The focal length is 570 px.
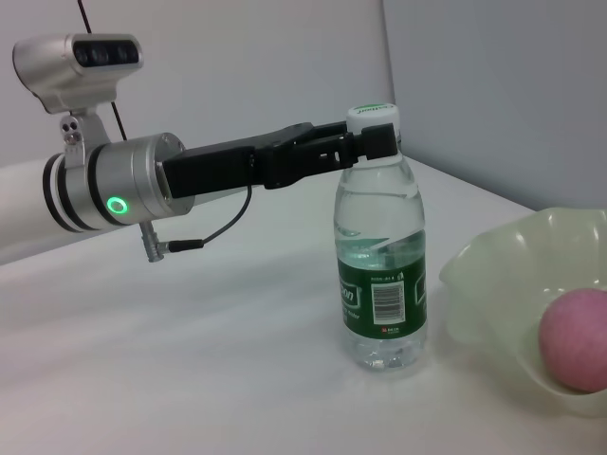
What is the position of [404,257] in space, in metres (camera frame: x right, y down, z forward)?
(0.060, 0.018, 0.368)

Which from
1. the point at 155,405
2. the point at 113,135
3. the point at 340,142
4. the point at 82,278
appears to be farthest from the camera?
the point at 113,135

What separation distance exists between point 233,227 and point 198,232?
44 mm

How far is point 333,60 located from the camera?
0.804 m

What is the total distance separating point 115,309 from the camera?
22.12 inches

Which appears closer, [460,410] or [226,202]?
[460,410]

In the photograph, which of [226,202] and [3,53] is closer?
[3,53]

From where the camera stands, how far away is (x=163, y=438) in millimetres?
392

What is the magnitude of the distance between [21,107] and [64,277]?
20.7 cm

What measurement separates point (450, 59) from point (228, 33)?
280 millimetres

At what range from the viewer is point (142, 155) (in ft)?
1.184

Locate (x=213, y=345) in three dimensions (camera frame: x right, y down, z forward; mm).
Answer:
(-80, 97, 480)

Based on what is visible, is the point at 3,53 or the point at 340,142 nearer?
the point at 340,142

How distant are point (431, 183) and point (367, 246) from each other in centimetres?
37.6

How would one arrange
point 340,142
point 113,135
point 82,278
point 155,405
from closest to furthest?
point 340,142 → point 155,405 → point 82,278 → point 113,135

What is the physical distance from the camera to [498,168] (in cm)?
66.6

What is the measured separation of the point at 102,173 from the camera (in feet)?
1.195

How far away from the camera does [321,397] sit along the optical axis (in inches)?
15.85

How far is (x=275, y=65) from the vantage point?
0.776m

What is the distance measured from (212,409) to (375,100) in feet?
1.847

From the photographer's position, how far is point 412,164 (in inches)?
30.82

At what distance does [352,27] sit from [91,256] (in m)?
0.458

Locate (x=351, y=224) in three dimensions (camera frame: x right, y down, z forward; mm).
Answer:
(26, -3, 365)
